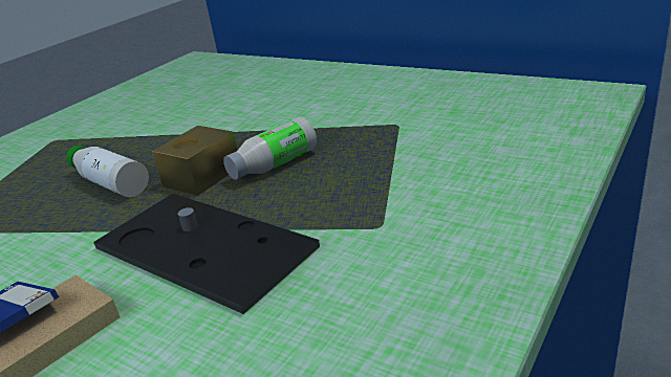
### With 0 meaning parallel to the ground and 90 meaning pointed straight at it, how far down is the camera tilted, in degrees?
29 degrees

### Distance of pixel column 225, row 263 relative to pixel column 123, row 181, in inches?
8.6 inches

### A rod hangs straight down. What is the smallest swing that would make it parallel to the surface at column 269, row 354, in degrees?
90 degrees

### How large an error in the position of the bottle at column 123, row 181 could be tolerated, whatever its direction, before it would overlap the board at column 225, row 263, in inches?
2.0 inches

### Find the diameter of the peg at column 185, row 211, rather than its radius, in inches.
0.6 inches

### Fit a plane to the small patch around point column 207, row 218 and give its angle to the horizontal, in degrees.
0 degrees

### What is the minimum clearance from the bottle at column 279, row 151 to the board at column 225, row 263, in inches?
2.1 inches

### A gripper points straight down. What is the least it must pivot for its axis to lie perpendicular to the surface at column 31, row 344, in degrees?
1 degree

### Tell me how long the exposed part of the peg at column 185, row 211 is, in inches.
0.7 inches

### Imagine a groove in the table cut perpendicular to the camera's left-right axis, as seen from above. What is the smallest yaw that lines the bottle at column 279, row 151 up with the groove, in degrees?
52 degrees

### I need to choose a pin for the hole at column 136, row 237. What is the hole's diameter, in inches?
1.4 inches

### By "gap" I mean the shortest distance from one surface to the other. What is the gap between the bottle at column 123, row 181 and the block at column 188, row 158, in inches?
0.5 inches

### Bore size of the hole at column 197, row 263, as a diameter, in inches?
0.6 inches

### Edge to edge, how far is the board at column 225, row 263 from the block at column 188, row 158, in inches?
0.7 inches

